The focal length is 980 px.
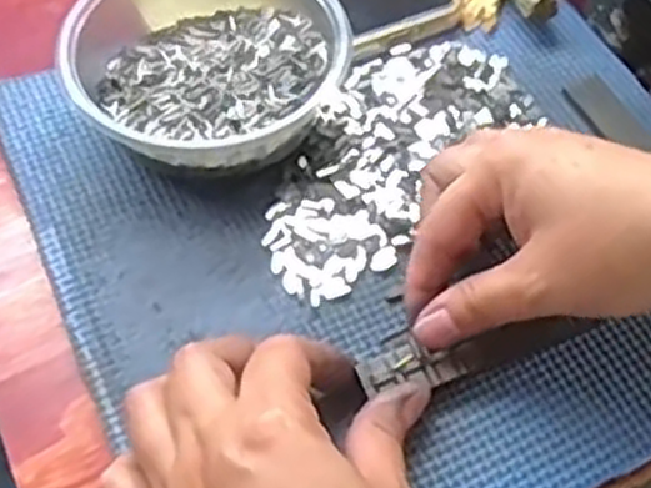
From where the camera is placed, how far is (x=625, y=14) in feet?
1.455

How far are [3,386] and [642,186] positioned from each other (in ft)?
0.790

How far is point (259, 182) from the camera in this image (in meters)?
0.416

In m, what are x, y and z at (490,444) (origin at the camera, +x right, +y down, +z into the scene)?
(0.059, 0.072, 0.352)

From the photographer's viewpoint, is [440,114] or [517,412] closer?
[517,412]

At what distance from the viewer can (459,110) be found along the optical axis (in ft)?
1.405

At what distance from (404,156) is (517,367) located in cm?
10.4

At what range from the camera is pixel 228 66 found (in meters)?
0.426

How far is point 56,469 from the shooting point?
0.360 m

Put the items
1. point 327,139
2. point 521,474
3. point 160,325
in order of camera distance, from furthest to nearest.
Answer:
point 327,139 > point 160,325 > point 521,474

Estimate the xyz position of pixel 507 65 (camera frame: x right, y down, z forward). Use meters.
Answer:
(0.085, -0.084, 0.451)

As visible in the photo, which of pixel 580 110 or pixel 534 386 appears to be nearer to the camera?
pixel 534 386

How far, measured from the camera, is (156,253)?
40.1cm

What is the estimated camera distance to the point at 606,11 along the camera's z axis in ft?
1.487

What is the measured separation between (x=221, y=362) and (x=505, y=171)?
0.115m

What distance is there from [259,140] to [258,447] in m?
0.148

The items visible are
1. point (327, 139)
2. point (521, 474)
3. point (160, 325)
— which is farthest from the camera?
point (327, 139)

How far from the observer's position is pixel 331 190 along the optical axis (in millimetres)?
407

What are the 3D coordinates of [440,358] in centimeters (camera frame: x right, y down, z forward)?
(4.2, 4.2, 35.9)

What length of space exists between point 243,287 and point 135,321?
4.2 cm

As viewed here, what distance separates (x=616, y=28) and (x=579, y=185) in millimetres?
177

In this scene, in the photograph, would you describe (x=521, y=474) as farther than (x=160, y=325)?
No

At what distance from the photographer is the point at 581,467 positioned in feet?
1.151
